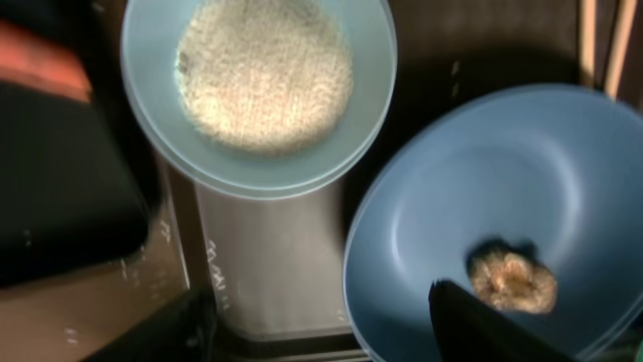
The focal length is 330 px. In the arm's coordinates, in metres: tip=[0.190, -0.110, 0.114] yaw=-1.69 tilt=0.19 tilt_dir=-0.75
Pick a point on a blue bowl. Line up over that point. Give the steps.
Blue bowl: at (520, 171)
Going straight down, the gripper lands at: (301, 177)
Offset right in the picture ≈ 0.151 m
Offset up in the picture ≈ 0.002 m
Picture right, in the arm's axes = (cos(yaw), sin(yaw)) = (cos(-1.69), sin(-1.69)) = (-0.119, -0.993)
Picture up, in the arm's axes = (-sin(yaw), cos(yaw)) = (0.993, -0.119)
Move = offset right × picture right + offset up × picture up = 0.151 × (-0.119, -0.993) + 0.002 × (0.993, -0.119) = (-0.016, -0.150) m
Goal = tip + move = (0.190, -0.110) + (-0.016, -0.150) = (0.174, -0.260) m
Distance to move = √((-0.016)² + (-0.150)²) = 0.151 m
Lined up before moving (within 0.02 m)? 0.151 ≥ 0.02, so no
